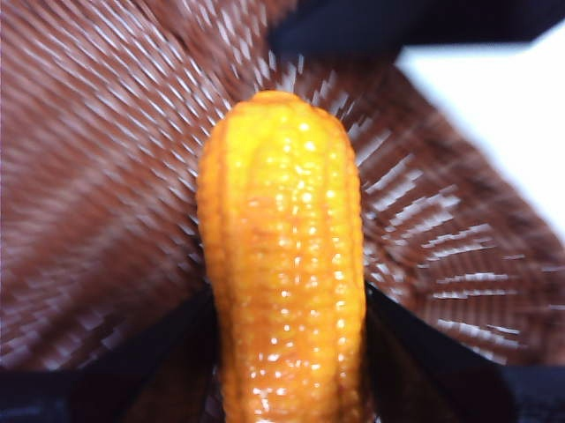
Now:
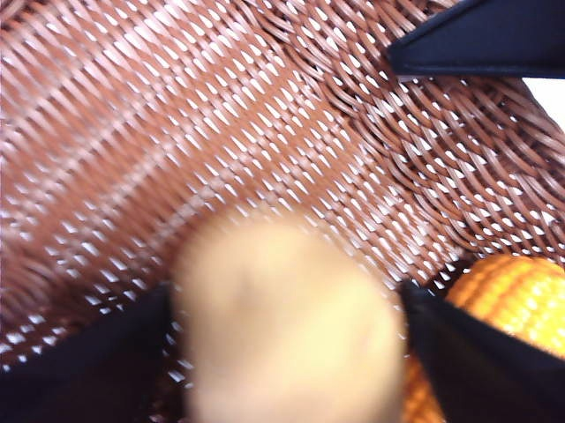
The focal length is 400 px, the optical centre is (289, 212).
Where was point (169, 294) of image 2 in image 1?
on the gripper
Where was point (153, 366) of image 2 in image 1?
on the gripper
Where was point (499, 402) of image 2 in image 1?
on the gripper
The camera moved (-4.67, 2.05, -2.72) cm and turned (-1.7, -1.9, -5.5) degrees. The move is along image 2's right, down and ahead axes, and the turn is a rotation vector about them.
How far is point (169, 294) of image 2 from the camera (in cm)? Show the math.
In image 1: it moves with the camera, so can't triangulate
Depth by eye ≈ 12.2 cm
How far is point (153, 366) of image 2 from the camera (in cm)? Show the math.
In image 1: it moves with the camera, so can't triangulate
Depth by eye ≈ 11.3 cm
